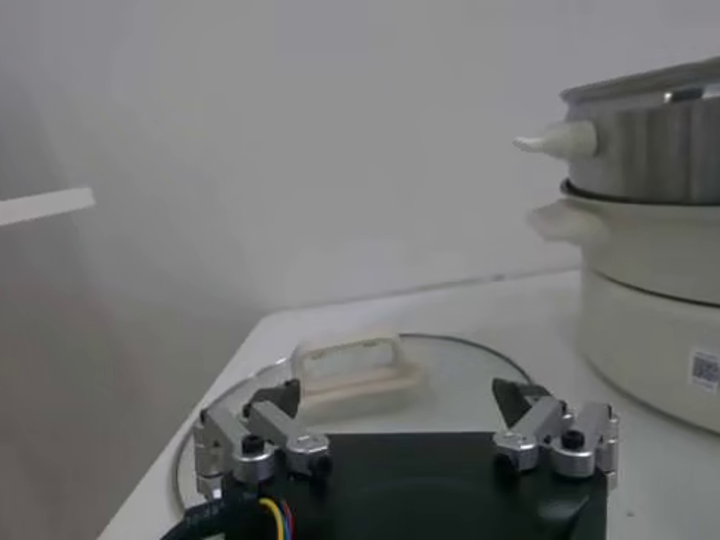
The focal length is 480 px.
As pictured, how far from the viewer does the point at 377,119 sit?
1.980ft

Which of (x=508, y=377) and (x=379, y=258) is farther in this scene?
(x=379, y=258)

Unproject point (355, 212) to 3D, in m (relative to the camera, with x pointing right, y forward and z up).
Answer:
(-0.005, 0.639, 0.076)

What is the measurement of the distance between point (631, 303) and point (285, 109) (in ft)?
1.509

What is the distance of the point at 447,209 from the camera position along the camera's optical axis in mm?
629

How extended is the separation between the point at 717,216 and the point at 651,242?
0.144 ft

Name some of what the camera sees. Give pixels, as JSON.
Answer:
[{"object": "glass lid", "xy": [354, 379]}]

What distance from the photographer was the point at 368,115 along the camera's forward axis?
602 mm

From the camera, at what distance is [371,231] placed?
0.644 m

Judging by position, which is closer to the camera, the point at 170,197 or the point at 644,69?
the point at 644,69

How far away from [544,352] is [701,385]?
0.520 ft

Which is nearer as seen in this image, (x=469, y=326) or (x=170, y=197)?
(x=469, y=326)

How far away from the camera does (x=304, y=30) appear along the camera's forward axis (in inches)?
22.85

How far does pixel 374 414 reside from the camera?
384 millimetres

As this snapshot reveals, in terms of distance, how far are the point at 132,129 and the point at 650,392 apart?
635mm

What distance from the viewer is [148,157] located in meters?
0.636

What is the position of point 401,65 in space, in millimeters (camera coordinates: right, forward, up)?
(50, 584, 248)

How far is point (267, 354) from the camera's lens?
54.0 cm
